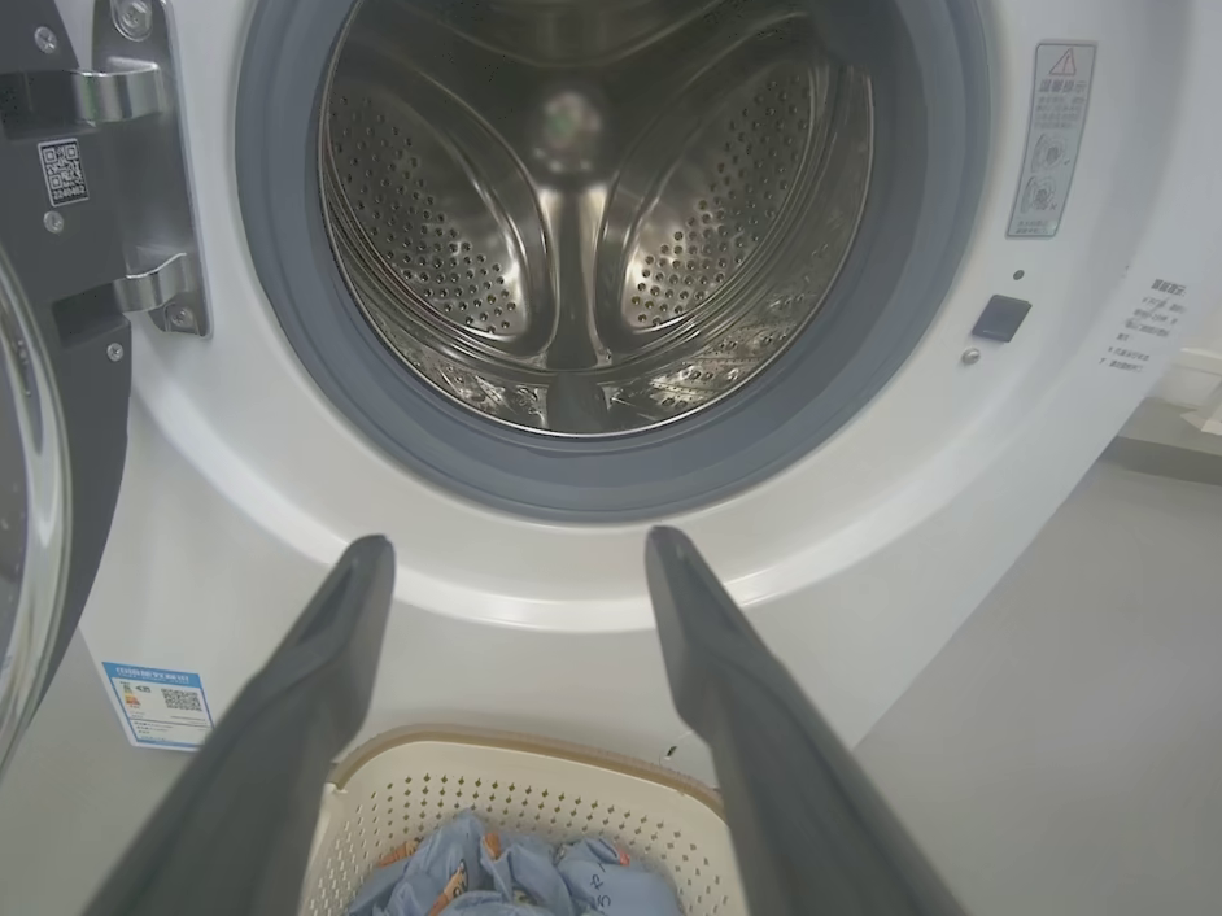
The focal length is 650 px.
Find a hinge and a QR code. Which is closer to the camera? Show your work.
Hinge: pixel (148, 164), depth: about 25.1 cm
QR code: pixel (64, 171), depth: about 21.2 cm
Depths: 21.2 < 25.1
Closer: QR code
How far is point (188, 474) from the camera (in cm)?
33.6
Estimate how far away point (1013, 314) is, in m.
0.306
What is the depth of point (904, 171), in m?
0.277
